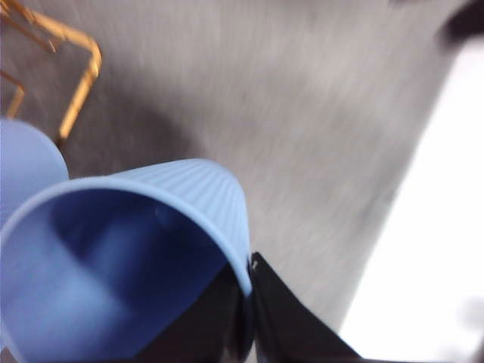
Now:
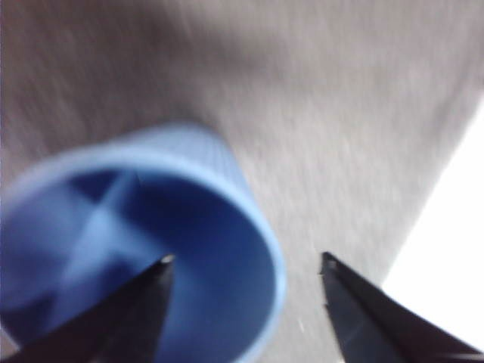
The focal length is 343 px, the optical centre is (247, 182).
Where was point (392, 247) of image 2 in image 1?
[336, 313]
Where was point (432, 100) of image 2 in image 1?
[359, 205]
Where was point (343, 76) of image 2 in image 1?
[303, 183]
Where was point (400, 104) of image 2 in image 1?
[339, 205]
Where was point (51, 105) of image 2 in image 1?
hidden
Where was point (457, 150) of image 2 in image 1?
[377, 241]
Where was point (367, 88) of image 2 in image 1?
[318, 192]
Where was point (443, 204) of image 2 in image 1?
[371, 281]
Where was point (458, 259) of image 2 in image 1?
[385, 329]
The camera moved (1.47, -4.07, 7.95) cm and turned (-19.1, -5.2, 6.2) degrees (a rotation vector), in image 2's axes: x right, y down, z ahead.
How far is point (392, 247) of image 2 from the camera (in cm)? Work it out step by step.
In image 1: (336, 313)
Lens distortion: small
With the camera's turn undone = (336, 313) rotated by (19.1, 5.2, -6.2) degrees = (371, 183)
Shift in y = 183 - 247 = -64 px
Pixels from centre = 183 - 182 = 1 px
Depth = (focal length · move down - pixels from centre · move ahead) / shift = (343 · (-4.07) - 1 · 7.95) / (-64) = (-1396.01 - 7.95) / (-64) = -1403.96 / (-64) = 21.9 cm
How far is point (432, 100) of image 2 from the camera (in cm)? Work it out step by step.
In image 1: (359, 205)
Lens distortion: small
With the camera's turn undone = (359, 205) rotated by (19.1, 5.2, -6.2) degrees = (396, 72)
Shift in x = 396 - 432 = -36 px
Pixels from centre = 396 - 247 = 149 px
Depth = (focal length · move right - pixels from centre · move ahead) / shift = (343 · 1.47 - 149 · 7.95) / (-36) = (504.21 - 1184.55) / (-36) = -680.34 / (-36) = 18.9 cm
